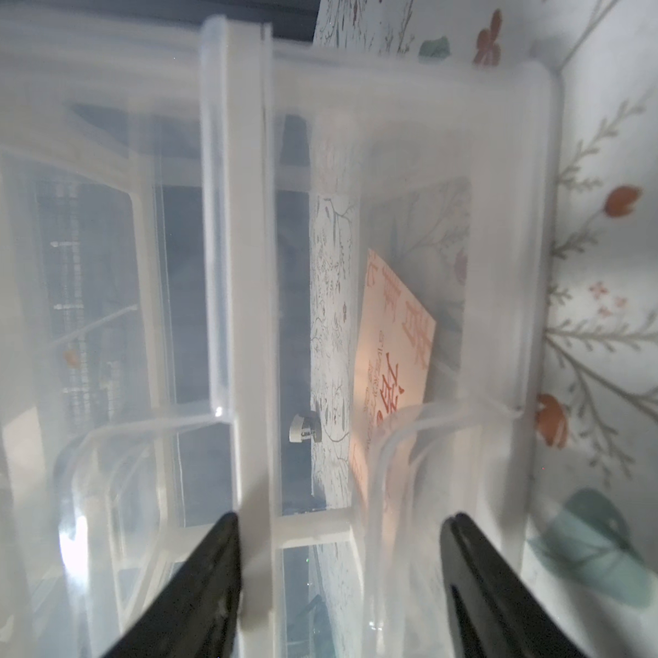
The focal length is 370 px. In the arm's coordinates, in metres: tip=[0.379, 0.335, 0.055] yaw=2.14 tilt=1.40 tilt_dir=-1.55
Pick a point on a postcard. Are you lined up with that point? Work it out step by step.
Postcard: at (394, 366)
Going straight down, the gripper lands at: (351, 533)
Error right in the image: about -0.066 m, after correcting for the viewing angle (in raw pixels, the point is right of the landing spot)
Error up in the image: about 0.038 m
Image right, in the arm's axes = (cos(yaw), sin(yaw)) = (cos(2.14), sin(2.14)) = (-0.539, 0.842)
Image up, in the arm's axes = (-sin(yaw), cos(yaw)) = (-0.842, -0.539)
Move = error right * image right + error up * image up = -0.066 * (-0.539, 0.842) + 0.038 * (-0.842, -0.539) = (0.004, -0.076) m
New position = tip + move = (0.379, 0.335) + (0.004, -0.076) = (0.383, 0.259) m
Distance to move = sqrt(0.004^2 + (-0.076)^2) = 0.076 m
Lined up (within 0.02 m)? 0.076 >= 0.02, so no
